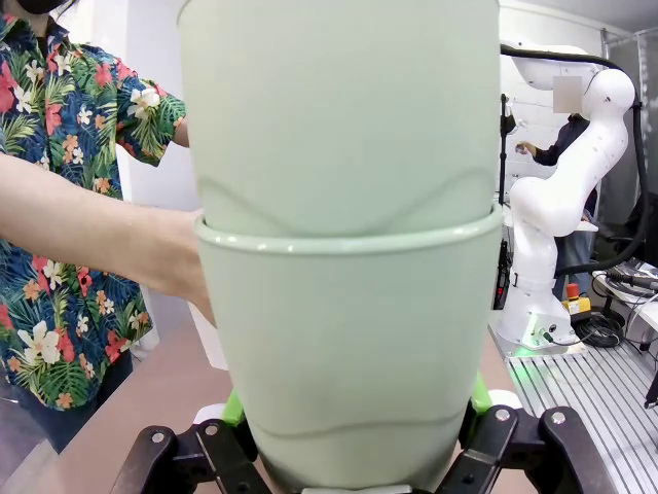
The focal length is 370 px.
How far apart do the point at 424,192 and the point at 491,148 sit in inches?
0.76

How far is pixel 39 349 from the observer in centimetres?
45.9

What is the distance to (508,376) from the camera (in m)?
0.519

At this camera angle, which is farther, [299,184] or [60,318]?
[60,318]

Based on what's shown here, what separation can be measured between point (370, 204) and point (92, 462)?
0.490m

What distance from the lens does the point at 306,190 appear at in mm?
64

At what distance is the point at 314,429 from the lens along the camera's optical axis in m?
0.081

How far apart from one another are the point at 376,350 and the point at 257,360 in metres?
0.026

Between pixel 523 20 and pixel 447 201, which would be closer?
pixel 447 201

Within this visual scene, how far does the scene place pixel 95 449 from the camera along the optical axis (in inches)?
14.39

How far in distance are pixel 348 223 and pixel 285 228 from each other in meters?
0.011

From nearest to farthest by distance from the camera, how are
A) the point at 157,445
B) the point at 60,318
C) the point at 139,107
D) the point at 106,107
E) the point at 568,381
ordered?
the point at 157,445, the point at 60,318, the point at 106,107, the point at 139,107, the point at 568,381

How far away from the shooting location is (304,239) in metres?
0.066

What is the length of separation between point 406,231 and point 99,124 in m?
0.674

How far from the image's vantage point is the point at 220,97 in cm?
6.2

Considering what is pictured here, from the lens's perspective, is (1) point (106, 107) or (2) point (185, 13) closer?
(2) point (185, 13)

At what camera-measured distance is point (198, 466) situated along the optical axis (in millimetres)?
88

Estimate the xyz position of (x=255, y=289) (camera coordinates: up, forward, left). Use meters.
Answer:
(-0.007, 0.071, 0.015)

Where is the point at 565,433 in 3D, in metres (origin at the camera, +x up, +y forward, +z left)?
(-0.048, 0.077, -0.062)

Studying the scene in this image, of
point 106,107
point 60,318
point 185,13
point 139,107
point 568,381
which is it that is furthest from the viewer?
point 568,381

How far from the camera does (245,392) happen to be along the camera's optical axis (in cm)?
8.7

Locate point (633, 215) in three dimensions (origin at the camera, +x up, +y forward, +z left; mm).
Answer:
(305, 2235, -2387)

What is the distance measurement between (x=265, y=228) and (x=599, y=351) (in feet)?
3.376
